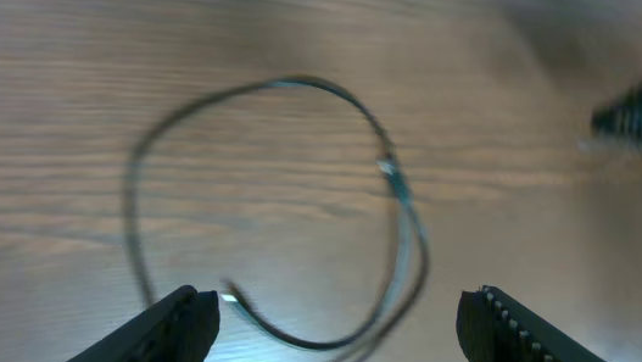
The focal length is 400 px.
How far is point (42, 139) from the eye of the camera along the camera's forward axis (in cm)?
29.1

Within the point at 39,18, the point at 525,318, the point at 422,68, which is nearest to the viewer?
the point at 525,318

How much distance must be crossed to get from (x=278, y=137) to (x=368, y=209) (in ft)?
0.34

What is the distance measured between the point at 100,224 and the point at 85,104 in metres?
0.09

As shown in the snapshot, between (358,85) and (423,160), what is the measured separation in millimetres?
94

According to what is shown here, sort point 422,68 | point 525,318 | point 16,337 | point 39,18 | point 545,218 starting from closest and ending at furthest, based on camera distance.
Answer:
point 525,318 < point 16,337 < point 39,18 < point 422,68 < point 545,218

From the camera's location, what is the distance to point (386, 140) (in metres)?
0.37

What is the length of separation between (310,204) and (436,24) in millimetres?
227

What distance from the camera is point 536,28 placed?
1.424 feet

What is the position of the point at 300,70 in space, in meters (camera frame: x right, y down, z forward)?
(-0.018, -0.099, 0.351)

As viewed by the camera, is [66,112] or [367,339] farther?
[367,339]

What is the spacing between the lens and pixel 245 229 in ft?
1.07

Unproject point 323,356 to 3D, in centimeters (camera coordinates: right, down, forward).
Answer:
(0.3, 14.6, 33.3)

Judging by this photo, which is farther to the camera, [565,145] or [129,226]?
[565,145]

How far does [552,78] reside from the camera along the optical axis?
0.43m

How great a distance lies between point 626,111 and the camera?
9.69 inches

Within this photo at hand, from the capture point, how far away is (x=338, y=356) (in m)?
0.34

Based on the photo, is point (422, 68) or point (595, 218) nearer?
point (422, 68)

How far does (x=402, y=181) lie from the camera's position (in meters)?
0.37

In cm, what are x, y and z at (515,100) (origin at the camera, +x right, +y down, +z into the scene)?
(21.1, -8.7, 41.6)

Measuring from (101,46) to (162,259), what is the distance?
169mm

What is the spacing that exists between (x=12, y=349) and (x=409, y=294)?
0.983ft

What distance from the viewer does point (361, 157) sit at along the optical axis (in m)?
0.36
